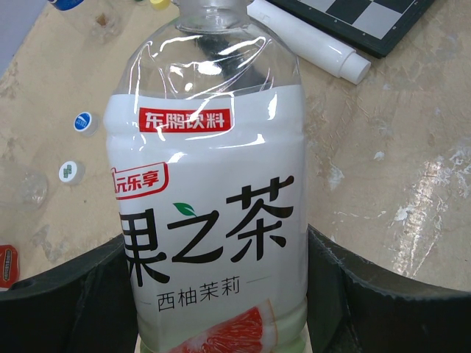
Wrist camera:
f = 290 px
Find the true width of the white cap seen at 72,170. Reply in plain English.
In reality, the white cap seen at 72,170 is 33 millimetres wide.
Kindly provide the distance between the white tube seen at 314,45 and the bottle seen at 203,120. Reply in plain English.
The distance of the white tube seen at 314,45 from the bottle seen at 203,120 is about 269 millimetres.
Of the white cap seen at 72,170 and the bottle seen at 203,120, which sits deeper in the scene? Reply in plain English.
Between the bottle seen at 203,120 and the white cap seen at 72,170, the one that lies farther from the camera is the white cap.
